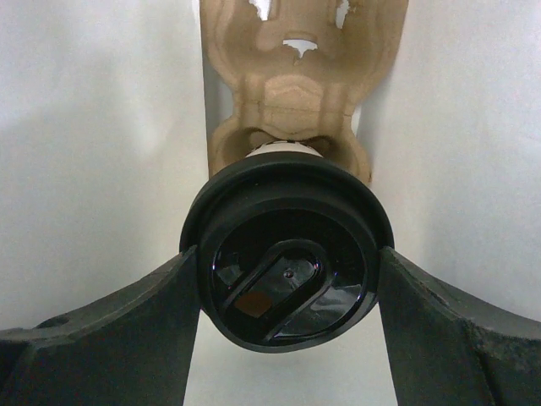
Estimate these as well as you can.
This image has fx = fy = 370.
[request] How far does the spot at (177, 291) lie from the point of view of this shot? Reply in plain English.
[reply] 109 millimeters from the camera.
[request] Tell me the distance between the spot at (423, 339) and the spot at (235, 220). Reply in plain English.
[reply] Straight line: 73 millimeters.
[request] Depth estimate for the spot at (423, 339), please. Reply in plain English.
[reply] Looks like 85 millimeters.
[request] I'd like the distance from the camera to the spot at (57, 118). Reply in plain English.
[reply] Roughly 201 millimeters from the viewpoint.
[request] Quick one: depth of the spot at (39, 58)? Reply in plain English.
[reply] 186 millimeters.
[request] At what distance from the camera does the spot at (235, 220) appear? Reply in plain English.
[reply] That's 132 millimeters.
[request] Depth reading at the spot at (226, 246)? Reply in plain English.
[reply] About 137 millimeters.
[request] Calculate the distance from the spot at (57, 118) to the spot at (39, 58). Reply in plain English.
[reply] Around 30 millimeters.
